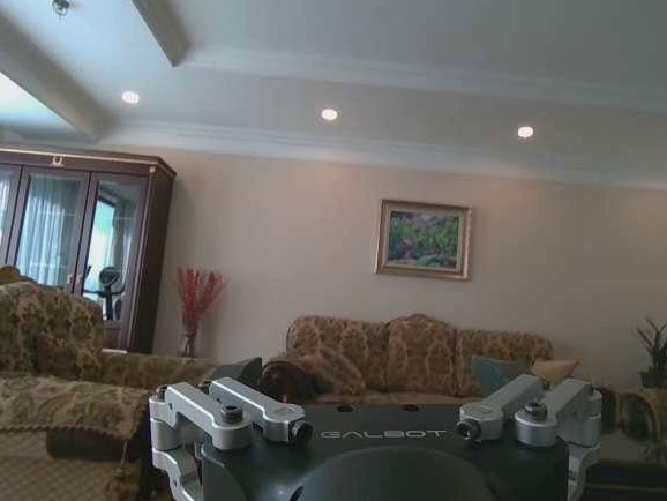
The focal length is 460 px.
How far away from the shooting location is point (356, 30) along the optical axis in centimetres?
261.0

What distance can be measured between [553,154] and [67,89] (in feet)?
12.596

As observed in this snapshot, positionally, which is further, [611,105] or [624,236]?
[624,236]

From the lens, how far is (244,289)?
3.698 metres

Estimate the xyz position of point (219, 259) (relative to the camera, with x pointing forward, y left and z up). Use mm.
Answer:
(3733, 924, -71)

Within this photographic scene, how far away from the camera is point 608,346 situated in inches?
142.82

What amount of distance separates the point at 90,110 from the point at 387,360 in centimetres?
307.8

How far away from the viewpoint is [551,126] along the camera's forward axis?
3310mm

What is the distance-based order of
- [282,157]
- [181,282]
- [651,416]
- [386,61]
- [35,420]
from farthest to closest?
[282,157], [181,282], [386,61], [651,416], [35,420]

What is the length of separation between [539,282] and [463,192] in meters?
0.981

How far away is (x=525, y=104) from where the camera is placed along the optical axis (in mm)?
3040

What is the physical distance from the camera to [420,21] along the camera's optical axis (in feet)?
8.134

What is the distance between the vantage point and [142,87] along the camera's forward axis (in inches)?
129.26

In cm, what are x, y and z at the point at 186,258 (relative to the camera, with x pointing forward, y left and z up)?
(373.0, 119.6, -6.2)

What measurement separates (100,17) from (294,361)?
88.67 inches

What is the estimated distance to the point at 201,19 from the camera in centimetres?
263.4

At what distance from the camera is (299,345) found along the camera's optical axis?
3.340 meters

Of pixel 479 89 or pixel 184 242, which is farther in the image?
pixel 184 242

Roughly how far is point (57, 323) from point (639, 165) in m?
4.403

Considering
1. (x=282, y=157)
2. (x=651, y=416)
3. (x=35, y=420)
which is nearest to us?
(x=35, y=420)

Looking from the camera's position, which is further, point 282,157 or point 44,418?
point 282,157

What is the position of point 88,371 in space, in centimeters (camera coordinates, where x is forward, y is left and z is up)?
(191.8, 103.3, -50.9)

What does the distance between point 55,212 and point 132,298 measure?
2.930ft
